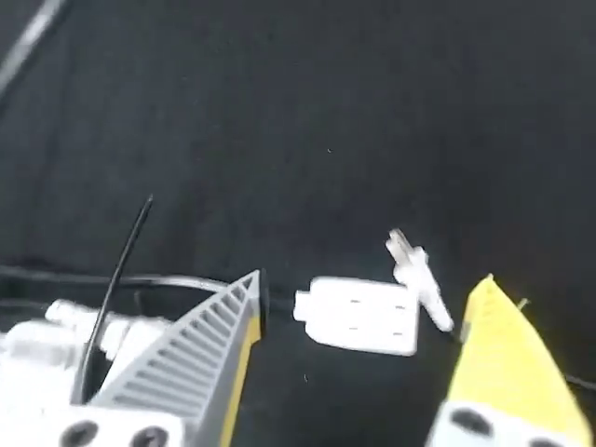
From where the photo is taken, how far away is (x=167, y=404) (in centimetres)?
8.1

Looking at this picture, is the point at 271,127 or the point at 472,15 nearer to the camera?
the point at 271,127

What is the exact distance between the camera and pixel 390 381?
0.692 ft

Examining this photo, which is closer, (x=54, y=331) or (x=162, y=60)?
(x=54, y=331)

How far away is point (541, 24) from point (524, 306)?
0.569 ft

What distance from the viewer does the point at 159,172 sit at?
211 millimetres

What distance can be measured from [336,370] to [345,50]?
0.562 feet

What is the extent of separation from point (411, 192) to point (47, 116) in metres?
0.19

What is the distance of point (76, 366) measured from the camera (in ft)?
0.56

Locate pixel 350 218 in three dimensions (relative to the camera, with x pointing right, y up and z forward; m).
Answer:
(0.033, 0.000, 0.222)

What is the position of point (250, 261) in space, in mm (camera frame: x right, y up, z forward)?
(-18, -21, 211)

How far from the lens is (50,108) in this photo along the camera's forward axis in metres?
0.21

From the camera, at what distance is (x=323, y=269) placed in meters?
0.21

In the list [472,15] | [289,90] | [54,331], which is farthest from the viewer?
[472,15]

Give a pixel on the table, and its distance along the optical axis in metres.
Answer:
(280,112), 0.226 metres

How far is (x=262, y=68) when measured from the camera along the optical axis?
22.9cm

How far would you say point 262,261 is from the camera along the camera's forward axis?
0.21 meters

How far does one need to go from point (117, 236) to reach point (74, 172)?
0.122ft
